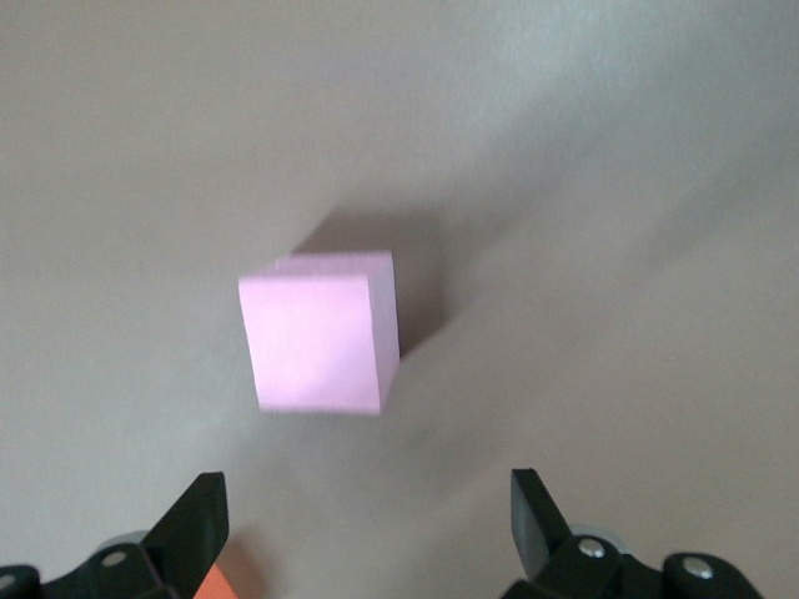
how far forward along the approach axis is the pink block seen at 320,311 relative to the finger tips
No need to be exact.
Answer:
approximately 6 cm
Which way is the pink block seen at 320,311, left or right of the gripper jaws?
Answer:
left
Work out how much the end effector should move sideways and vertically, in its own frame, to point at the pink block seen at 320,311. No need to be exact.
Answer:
3 cm to the left, 5 cm up
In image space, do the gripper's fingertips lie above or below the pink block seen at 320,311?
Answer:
below
